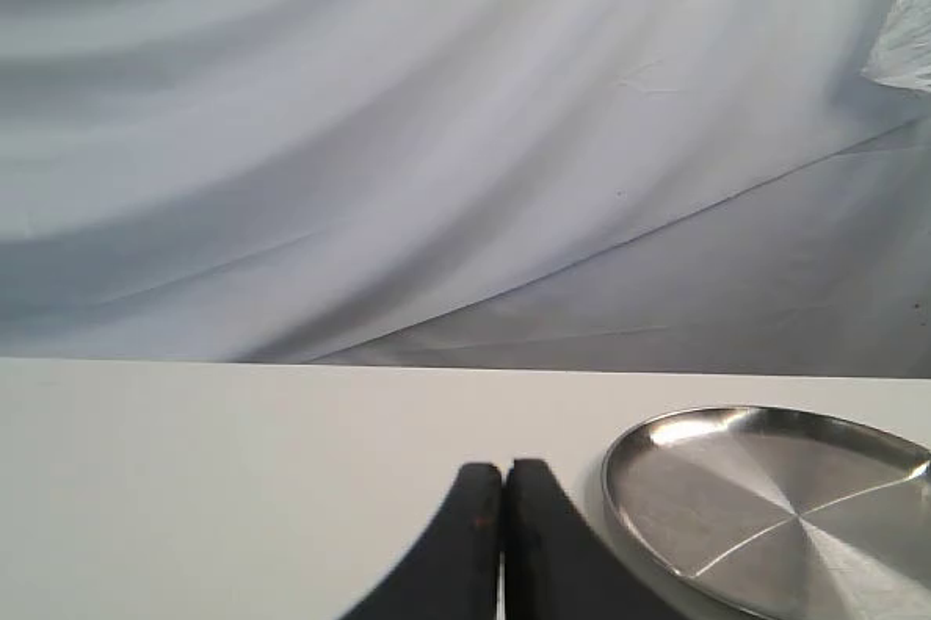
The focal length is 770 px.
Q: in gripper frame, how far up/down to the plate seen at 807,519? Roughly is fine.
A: Down: 19cm.
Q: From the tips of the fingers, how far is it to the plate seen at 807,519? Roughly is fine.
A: 40cm.
